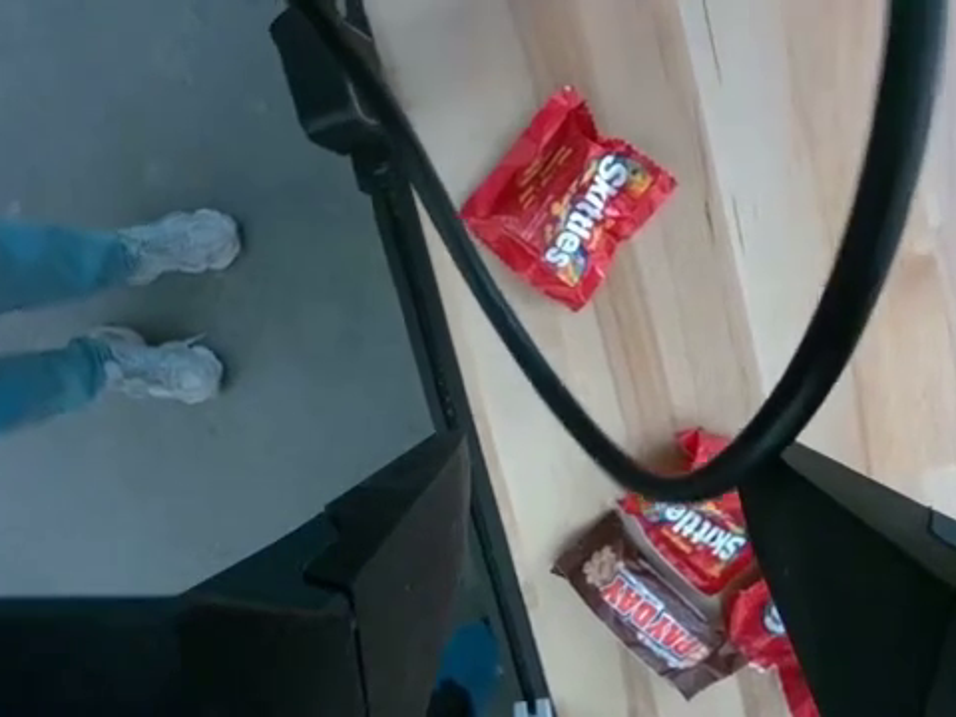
> Is the gripper located right or left of the brown candy in the camera view?
left
> In the image, going from the red packet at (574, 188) to the brown candy, is the direction up or down?
down
